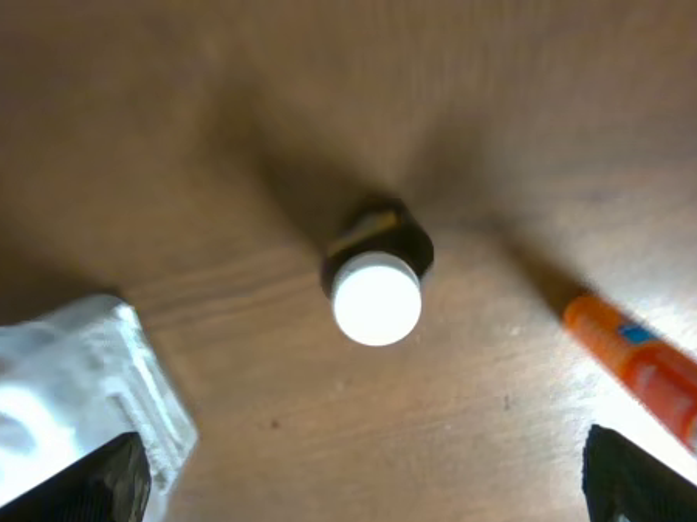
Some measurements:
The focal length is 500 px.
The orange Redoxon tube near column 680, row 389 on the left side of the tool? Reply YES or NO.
NO
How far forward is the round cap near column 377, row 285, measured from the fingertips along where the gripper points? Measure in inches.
3.1
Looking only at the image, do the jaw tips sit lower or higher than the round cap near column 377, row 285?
lower
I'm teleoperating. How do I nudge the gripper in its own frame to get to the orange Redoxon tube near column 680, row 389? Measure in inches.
right by 4.7, down by 1.5, forward by 2.9
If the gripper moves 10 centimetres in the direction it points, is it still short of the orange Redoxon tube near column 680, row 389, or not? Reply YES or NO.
NO
